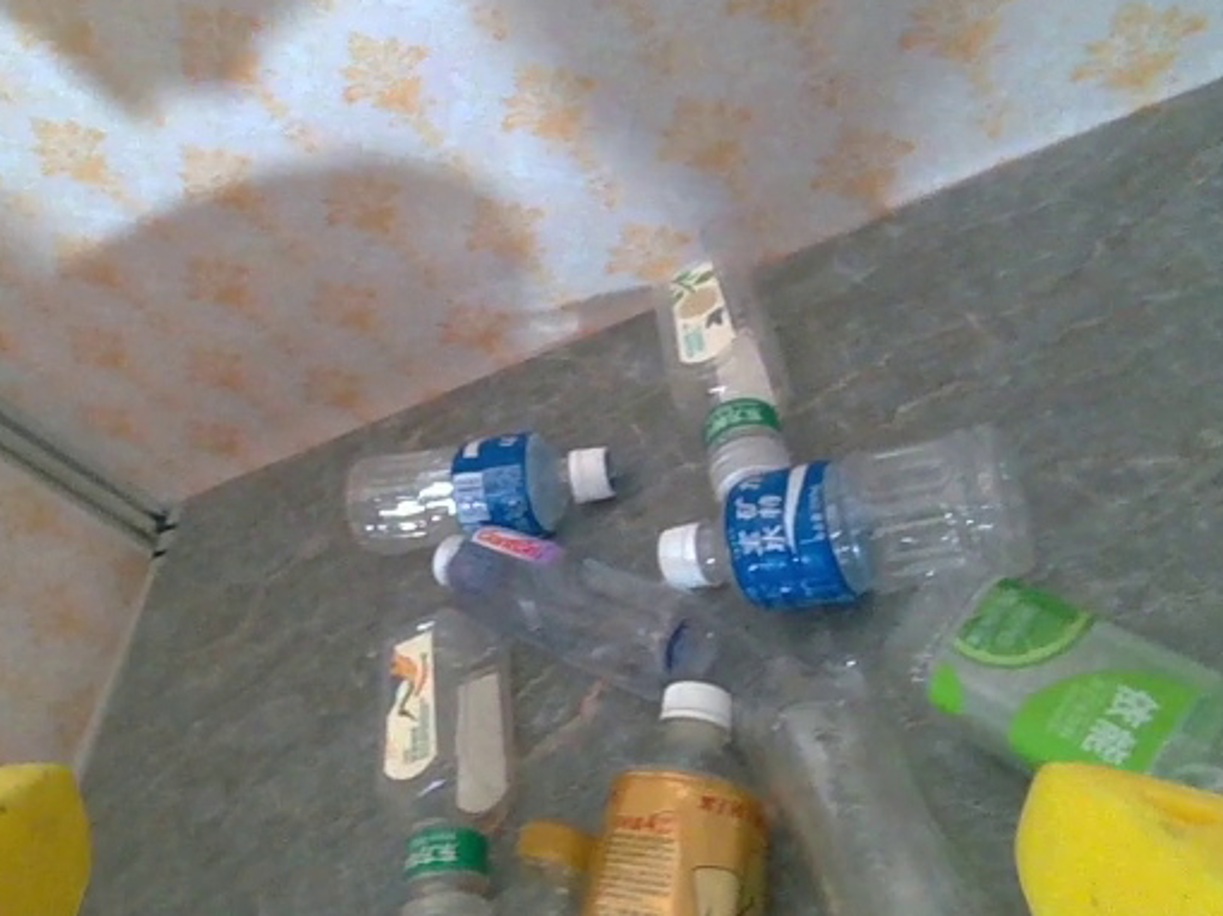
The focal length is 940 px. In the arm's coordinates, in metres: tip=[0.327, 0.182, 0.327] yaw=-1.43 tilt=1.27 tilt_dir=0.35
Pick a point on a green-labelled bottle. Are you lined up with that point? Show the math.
Green-labelled bottle: at (1080, 703)
Spot straight below the gripper: below the picture
Offset right in the picture: about 0.042 m
Offset up in the picture: about 0.109 m
Picture right, in the arm's axes = (cos(yaw), sin(yaw)) = (cos(-1.43), sin(-1.43)) = (0.140, -0.990)
Picture up, in the arm's axes = (-sin(yaw), cos(yaw)) = (0.990, 0.140)
Move = offset right * picture right + offset up * picture up = 0.042 * (0.140, -0.990) + 0.109 * (0.990, 0.140) = (0.114, -0.026) m
New position = tip + move = (0.327, 0.182) + (0.114, -0.026) = (0.441, 0.156) m
Distance to move = sqrt(0.114^2 + (-0.026)^2) = 0.117 m
Lined up (within 0.02 m)? 0.117 >= 0.02, so no
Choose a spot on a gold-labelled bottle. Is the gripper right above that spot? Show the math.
Gold-labelled bottle: at (675, 895)
Spot straight below the gripper: below the picture
Offset right in the picture: about -0.109 m
Offset up in the picture: about 0.076 m
Picture right, in the arm's axes = (cos(yaw), sin(yaw)) = (cos(-1.43), sin(-1.43)) = (0.140, -0.990)
Picture up, in the arm's axes = (-sin(yaw), cos(yaw)) = (0.990, 0.140)
Move = offset right * picture right + offset up * picture up = -0.109 * (0.140, -0.990) + 0.076 * (0.990, 0.140) = (0.060, 0.119) m
New position = tip + move = (0.327, 0.182) + (0.060, 0.119) = (0.387, 0.301) m
Distance to move = sqrt(0.060^2 + 0.119^2) = 0.133 m
Lined up (within 0.02 m)? 0.133 >= 0.02, so no
